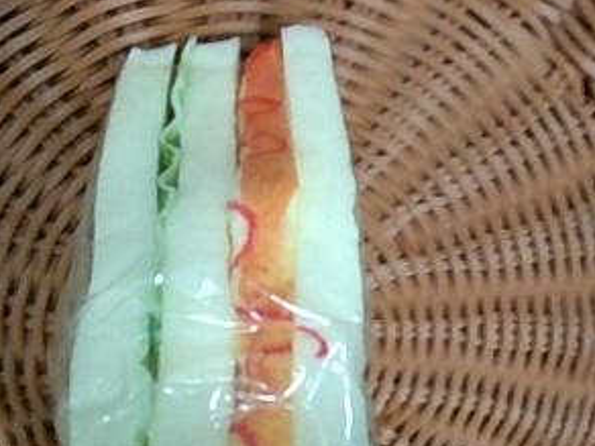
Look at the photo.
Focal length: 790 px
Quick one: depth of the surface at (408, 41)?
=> ~20.1 cm
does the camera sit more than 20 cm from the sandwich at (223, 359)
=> No
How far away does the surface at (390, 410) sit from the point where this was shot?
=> ~21.6 cm
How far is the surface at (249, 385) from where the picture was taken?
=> ~13.4 cm
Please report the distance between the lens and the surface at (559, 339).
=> ~22.0 cm
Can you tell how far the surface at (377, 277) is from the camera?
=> ~21.1 cm
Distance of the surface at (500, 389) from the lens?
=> ~22.0 cm
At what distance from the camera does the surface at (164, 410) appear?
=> ~13.0 cm
